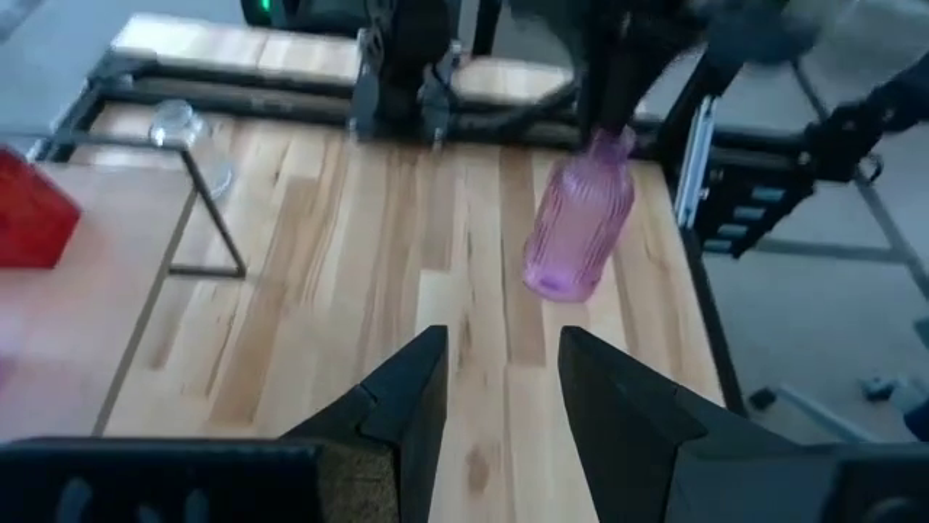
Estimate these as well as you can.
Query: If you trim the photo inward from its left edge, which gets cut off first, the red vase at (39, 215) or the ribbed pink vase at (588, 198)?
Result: the red vase
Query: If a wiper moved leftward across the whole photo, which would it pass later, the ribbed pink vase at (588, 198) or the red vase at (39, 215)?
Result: the red vase
